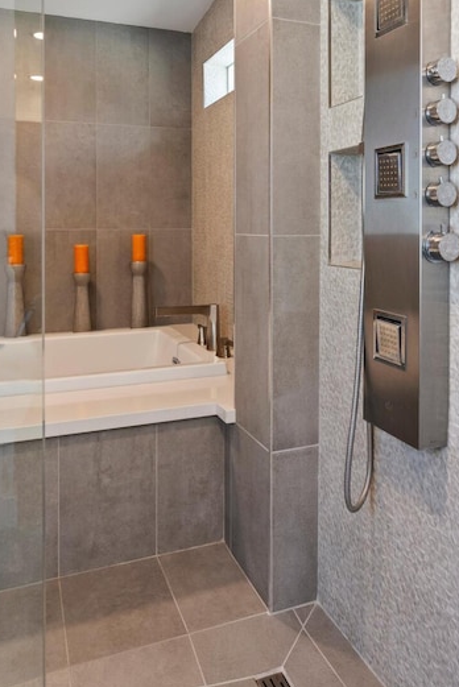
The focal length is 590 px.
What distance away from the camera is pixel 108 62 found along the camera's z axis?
3.20 metres

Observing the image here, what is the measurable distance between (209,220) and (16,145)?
93.7 inches

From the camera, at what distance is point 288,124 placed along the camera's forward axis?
1.61 meters

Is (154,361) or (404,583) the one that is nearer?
(404,583)

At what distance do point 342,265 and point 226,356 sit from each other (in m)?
1.21

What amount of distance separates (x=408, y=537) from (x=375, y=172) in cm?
82

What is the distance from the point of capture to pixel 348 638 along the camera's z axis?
1.75m

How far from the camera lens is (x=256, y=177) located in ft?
5.61

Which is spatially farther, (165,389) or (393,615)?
(165,389)

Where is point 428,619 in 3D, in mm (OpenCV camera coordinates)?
(423, 566, 1372)

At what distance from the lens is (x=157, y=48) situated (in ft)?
10.7

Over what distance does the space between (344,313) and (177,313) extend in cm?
123

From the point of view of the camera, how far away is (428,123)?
1090 millimetres

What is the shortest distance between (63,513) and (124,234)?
1.81 metres

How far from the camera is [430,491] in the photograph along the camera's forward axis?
1317mm

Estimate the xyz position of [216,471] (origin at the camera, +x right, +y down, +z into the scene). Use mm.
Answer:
(-39, 419, 2173)

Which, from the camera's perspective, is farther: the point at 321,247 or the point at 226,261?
the point at 226,261

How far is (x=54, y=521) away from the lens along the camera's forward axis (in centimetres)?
202

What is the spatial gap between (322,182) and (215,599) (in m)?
1.27

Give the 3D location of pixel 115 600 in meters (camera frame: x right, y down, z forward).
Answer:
(-0.33, 0.73, 1.94)

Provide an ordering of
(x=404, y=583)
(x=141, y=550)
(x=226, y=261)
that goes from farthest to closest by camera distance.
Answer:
(x=226, y=261)
(x=141, y=550)
(x=404, y=583)

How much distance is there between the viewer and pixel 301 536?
6.14ft

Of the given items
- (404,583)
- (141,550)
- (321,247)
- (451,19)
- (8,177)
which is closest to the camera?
(8,177)
